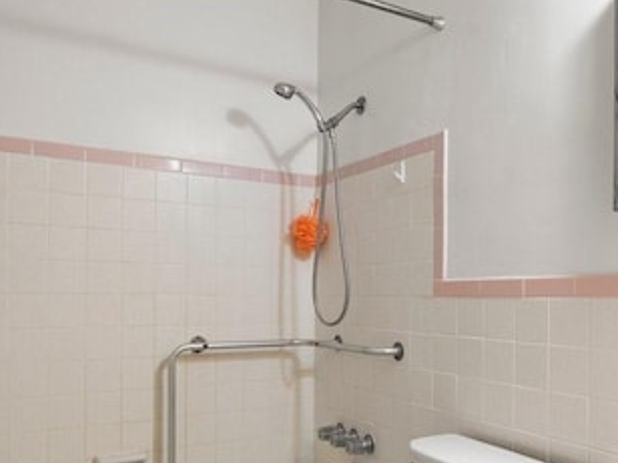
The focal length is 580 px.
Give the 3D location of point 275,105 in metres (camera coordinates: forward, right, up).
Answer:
(2.41, -0.12, 0.49)

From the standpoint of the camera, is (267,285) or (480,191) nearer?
(480,191)

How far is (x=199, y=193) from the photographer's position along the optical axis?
88.3 inches

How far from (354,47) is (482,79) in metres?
0.78

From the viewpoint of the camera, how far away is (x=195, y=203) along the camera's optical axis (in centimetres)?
223

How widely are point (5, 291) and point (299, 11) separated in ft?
5.05

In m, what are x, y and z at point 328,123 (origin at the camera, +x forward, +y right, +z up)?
(2.21, 0.08, 0.39)

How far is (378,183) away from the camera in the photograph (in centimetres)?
201

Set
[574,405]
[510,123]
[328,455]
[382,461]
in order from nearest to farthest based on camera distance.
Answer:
[574,405] → [510,123] → [382,461] → [328,455]

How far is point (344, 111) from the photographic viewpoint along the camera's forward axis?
2.13m

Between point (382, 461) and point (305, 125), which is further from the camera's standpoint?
point (305, 125)

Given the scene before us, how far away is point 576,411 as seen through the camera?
3.92 ft

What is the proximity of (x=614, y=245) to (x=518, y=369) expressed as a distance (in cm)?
39

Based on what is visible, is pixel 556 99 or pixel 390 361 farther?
pixel 390 361

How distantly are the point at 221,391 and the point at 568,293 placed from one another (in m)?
1.40

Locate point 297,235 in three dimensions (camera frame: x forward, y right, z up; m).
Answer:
(2.33, -0.03, -0.03)

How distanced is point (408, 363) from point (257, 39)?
143 cm

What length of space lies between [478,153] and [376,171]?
0.50 meters

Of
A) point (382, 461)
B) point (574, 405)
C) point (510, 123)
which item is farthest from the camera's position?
point (382, 461)

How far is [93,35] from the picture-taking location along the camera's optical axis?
7.06 ft

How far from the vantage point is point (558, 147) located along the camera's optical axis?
1331 mm

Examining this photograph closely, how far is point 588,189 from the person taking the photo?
124cm

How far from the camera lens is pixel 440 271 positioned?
5.48 ft
